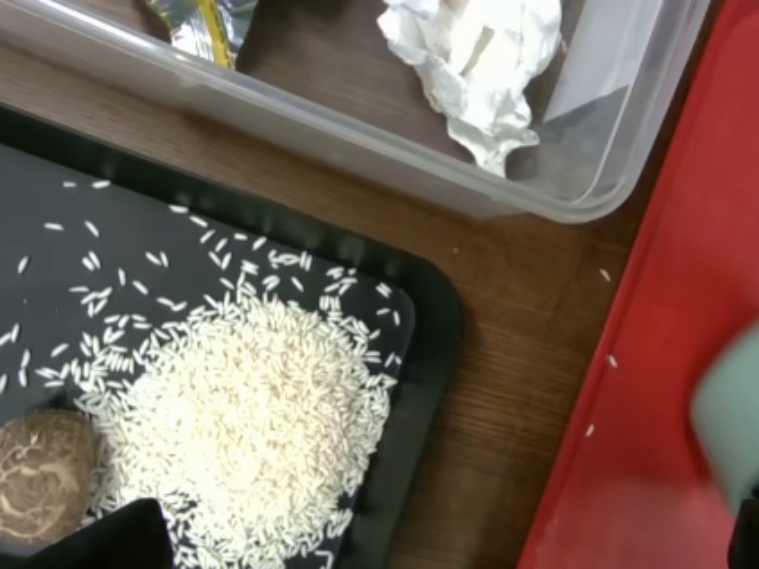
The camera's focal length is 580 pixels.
From the wrist camera's view, which side of the shiny yellow snack wrapper @ (212, 27) faces toward the gripper: right or left?
Answer: right
Suppose the left side of the image were blacked out. Would the shiny yellow snack wrapper @ (212, 27) be hidden?
Answer: yes
